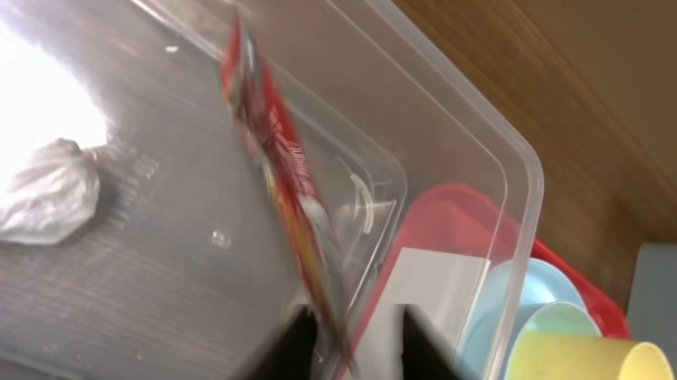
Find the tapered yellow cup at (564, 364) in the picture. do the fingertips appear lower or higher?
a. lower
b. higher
b.
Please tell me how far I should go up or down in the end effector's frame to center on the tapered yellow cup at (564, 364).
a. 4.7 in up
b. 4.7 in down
b.
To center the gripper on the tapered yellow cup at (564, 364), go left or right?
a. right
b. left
a.
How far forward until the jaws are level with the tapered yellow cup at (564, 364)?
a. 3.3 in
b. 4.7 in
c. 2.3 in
a.
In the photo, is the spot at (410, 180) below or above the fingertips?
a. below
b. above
b.
